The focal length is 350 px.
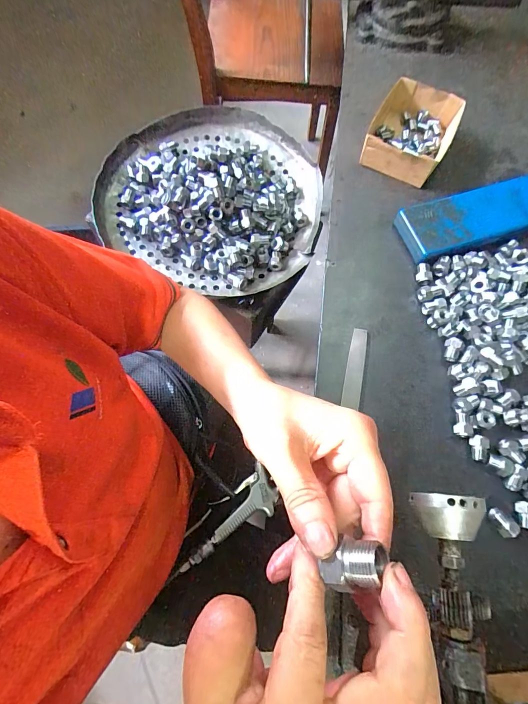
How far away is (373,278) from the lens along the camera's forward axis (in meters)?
0.527

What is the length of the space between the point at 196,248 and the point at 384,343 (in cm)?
33.2

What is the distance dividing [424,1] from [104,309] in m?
0.841

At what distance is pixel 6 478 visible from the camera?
0.552 feet

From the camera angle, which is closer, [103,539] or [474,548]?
[103,539]

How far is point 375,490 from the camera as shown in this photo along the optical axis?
0.179 meters

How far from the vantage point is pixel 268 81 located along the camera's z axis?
89.8 cm

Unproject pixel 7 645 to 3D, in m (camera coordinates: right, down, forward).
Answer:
(-0.135, 0.154, 0.183)

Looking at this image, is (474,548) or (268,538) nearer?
(474,548)

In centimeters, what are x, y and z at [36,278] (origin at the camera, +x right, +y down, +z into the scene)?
(-14.5, -4.7, 22.2)

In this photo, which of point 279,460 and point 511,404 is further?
point 511,404

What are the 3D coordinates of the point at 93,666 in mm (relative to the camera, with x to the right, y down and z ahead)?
(-135, 249, 276)

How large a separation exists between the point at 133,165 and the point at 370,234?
426 mm

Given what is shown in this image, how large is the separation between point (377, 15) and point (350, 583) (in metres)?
0.911

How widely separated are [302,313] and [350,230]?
0.622m

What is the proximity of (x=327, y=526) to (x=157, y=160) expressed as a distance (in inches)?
25.28

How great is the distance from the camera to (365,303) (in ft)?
1.675

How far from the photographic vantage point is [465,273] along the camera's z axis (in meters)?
0.509

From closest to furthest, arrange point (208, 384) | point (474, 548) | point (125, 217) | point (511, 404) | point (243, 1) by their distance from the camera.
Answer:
point (208, 384)
point (474, 548)
point (511, 404)
point (125, 217)
point (243, 1)

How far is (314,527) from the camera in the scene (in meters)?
0.165

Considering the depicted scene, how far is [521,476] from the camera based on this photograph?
1.404ft

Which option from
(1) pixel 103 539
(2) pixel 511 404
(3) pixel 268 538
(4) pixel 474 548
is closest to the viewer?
(1) pixel 103 539

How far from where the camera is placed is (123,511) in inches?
11.34
